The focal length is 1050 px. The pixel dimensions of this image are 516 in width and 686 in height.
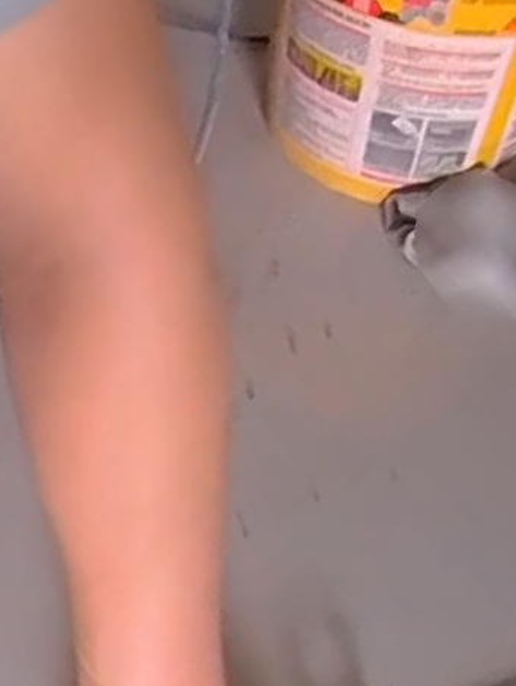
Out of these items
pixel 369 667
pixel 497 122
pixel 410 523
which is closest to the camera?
pixel 369 667

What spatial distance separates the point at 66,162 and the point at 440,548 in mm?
356

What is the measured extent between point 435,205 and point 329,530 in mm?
280

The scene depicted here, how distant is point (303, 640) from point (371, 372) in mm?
204

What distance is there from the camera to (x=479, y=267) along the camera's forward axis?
0.731 meters

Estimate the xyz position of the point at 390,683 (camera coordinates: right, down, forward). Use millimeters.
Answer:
(63, 161, 523)

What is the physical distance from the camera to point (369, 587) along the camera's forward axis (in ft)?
1.791

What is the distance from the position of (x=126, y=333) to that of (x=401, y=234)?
44.4cm

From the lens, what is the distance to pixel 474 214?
737 mm

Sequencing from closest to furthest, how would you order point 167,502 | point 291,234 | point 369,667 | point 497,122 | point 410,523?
1. point 167,502
2. point 369,667
3. point 410,523
4. point 497,122
5. point 291,234

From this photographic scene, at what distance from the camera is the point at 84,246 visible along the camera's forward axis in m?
0.310

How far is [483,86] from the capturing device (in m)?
0.686

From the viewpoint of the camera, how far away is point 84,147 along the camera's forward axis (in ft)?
0.956

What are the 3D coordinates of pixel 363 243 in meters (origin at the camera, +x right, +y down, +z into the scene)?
(0.077, -0.073, 0.764)

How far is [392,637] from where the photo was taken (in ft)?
1.746

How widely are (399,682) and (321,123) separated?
15.20 inches

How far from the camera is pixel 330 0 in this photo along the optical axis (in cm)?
66.1

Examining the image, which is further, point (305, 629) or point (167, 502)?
point (305, 629)

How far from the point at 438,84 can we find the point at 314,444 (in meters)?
0.254

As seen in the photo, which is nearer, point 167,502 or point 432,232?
point 167,502

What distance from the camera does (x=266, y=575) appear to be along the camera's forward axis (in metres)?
0.547

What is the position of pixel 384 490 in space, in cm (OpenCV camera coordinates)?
(7.0, 8.1, 59.6)

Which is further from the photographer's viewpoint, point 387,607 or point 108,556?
point 387,607
